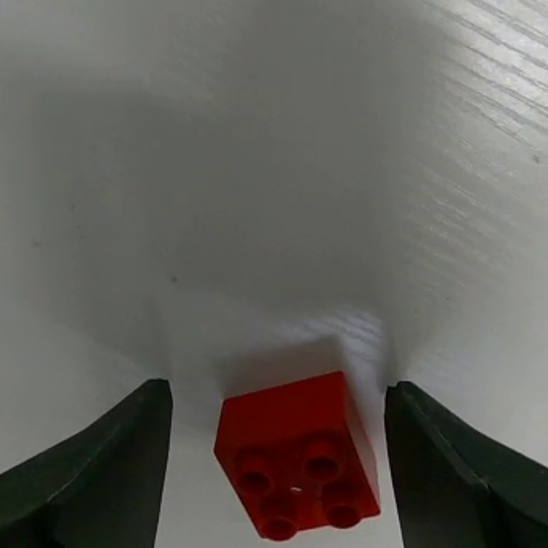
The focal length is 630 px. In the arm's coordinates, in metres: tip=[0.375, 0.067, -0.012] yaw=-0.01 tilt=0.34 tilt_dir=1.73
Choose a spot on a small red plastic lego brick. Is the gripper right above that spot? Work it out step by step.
Small red plastic lego brick: pixel (293, 451)
Where the gripper would land: (276, 392)
Error right in the picture ≈ 0.005 m
Error up in the picture ≈ -0.003 m
Picture right, in the arm's axes = (cos(yaw), sin(yaw)) = (cos(-0.01), sin(-0.01)) = (1.000, -0.010)
Picture up, in the arm's axes = (-sin(yaw), cos(yaw)) = (0.010, 1.000)
Move = error right × picture right + error up × picture up = 0.005 × (1.000, -0.010) + (-0.003) × (0.010, 1.000) = (0.005, -0.003) m
Goal = tip + move = (0.375, 0.067) + (0.005, -0.003) = (0.380, 0.064) m
Length of the move = √(0.005² + (-0.003)²) = 0.006 m
Lined up (within 0.02 m)? 0.006 < 0.02, so yes
